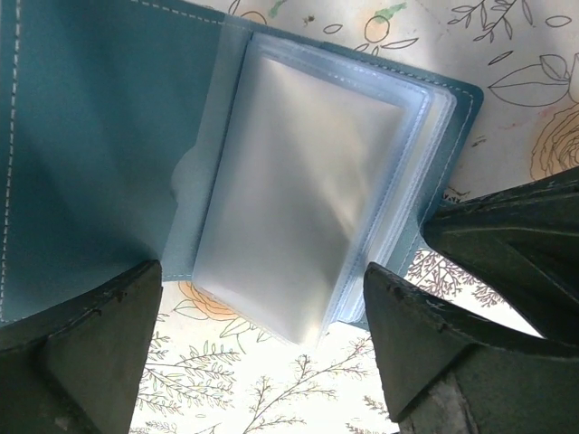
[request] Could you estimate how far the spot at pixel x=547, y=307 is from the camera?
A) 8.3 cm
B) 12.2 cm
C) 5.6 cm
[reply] B
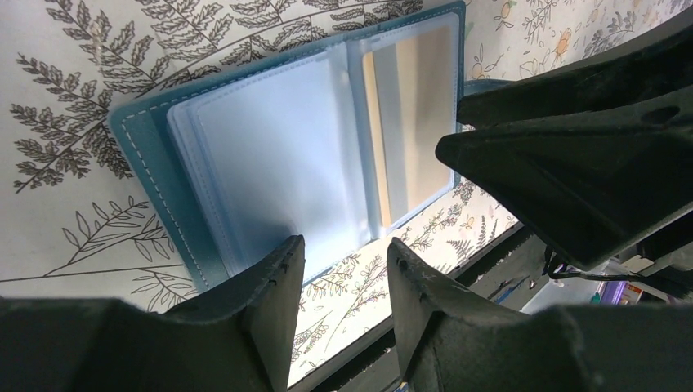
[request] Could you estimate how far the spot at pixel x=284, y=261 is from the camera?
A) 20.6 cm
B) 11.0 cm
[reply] B
